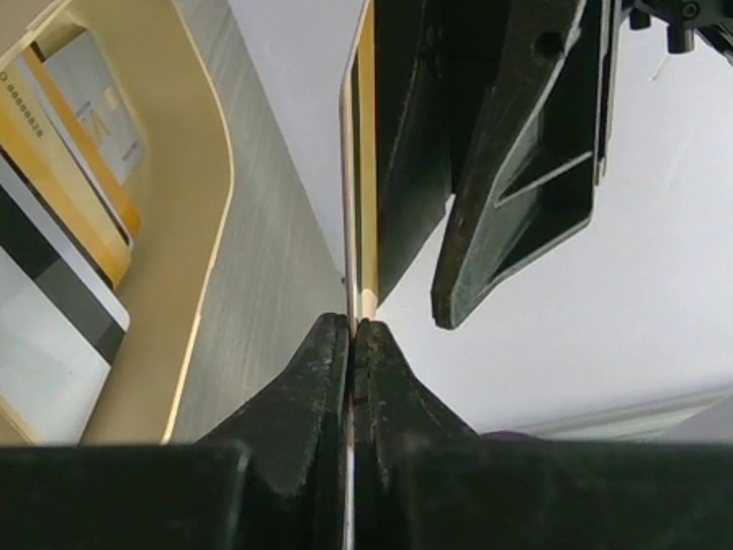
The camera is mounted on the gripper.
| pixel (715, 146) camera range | 0.616m |
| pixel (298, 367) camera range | 0.108m |
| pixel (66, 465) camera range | 0.033m |
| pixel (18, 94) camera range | 0.204m |
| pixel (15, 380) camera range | 0.171m |
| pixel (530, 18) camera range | 0.191m |
